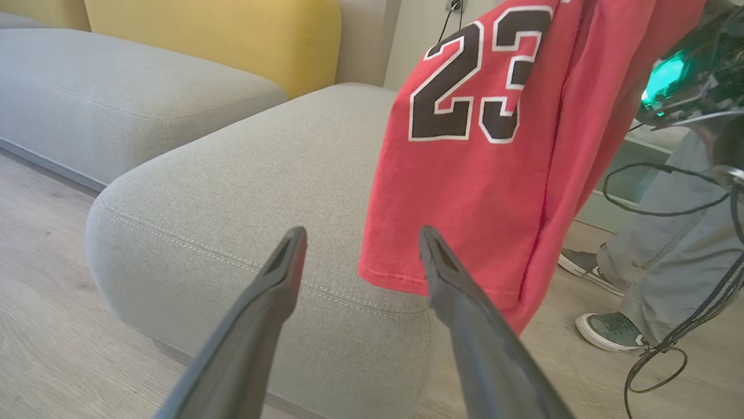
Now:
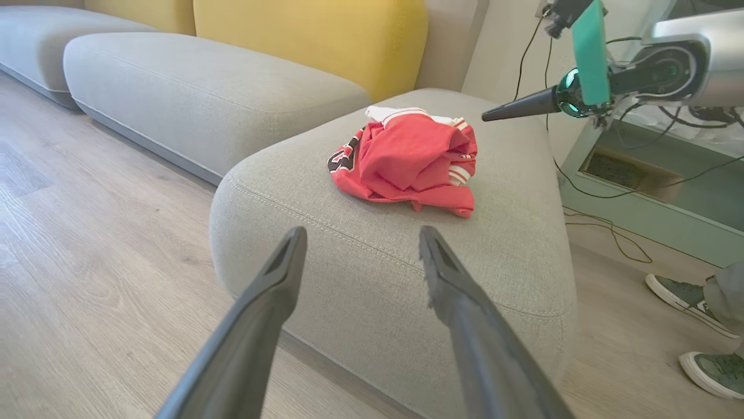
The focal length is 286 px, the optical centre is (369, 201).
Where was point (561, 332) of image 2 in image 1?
[427, 325]
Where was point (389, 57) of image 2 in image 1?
[301, 52]
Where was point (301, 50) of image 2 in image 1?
[208, 45]
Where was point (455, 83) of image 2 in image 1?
[377, 77]
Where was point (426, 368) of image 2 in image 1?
[313, 374]
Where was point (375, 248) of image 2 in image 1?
[249, 265]
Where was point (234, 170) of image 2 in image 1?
[105, 191]
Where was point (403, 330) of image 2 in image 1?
[285, 342]
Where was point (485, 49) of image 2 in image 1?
[402, 41]
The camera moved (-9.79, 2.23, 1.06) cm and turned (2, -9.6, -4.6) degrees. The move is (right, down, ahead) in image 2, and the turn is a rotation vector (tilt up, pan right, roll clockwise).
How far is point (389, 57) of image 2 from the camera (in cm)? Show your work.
In image 1: (301, 52)
Lens distortion: small
With the camera's turn undone = (301, 52) rotated by (-2, 9.6, 4.6) degrees = (362, 65)
Shift in x = 362 − 389 = -27 px
Pixels from centre = 362 − 369 = -7 px
Depth = (focal length × move right − pixels from centre × move ahead) / shift = (286 × (-9.79) − (-7) × 1.06) / (-27) = (-2799.94 − (-7.42)) / (-27) = -2792.52 / (-27) = 103.4 cm
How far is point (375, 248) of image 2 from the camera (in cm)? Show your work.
In image 1: (249, 265)
Lens distortion: small
With the camera's turn undone = (249, 265) rotated by (-2, 9.6, 4.6) degrees = (297, 264)
Shift in x = 297 − 375 = -78 px
Pixels from centre = 297 − 369 = -72 px
Depth = (focal length × move right − pixels from centre × move ahead) / shift = (286 × (-9.79) − (-72) × 1.06) / (-78) = (-2799.94 − (-76.32)) / (-78) = -2723.62 / (-78) = 34.9 cm
